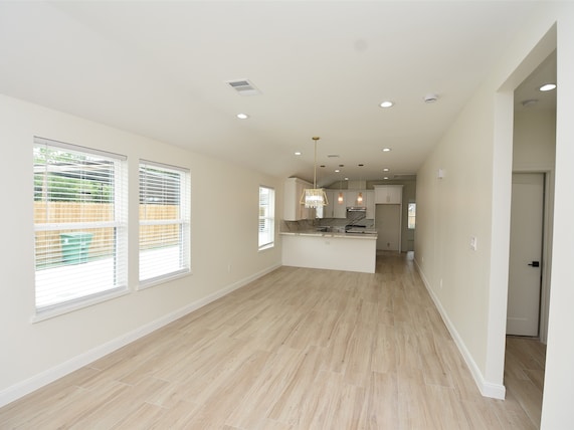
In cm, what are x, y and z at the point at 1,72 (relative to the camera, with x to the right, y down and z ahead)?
(-195, -98, 191)

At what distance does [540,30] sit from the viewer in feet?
4.63

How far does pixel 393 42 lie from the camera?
1.81 meters

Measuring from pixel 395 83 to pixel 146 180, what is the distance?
3001 mm

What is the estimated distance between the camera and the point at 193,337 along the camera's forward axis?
3.25 m

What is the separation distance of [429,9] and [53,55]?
97.7 inches

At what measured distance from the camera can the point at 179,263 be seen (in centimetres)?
396

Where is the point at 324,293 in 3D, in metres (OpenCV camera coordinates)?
(0.70, 1.47, 4.96)

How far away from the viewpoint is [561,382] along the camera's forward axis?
3.80 ft

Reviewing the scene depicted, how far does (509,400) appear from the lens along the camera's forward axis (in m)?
2.08

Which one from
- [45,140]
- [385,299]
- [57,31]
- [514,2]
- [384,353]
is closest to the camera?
[514,2]

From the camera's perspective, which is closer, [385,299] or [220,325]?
[220,325]

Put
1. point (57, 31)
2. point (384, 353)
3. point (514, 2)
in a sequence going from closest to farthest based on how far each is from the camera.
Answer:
point (514, 2) < point (57, 31) < point (384, 353)

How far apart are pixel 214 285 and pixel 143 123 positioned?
9.04ft

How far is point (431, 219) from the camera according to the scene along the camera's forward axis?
16.5 ft

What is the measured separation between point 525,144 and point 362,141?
212 centimetres

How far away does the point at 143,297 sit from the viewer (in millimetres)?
3302

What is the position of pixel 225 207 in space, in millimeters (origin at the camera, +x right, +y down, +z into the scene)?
(-1090, -135, 4838)

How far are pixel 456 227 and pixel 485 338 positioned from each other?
1331 millimetres

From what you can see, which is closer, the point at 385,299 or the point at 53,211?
the point at 53,211

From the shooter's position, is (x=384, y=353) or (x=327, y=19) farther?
(x=384, y=353)

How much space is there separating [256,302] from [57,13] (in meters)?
3.96

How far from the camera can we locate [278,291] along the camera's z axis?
508cm
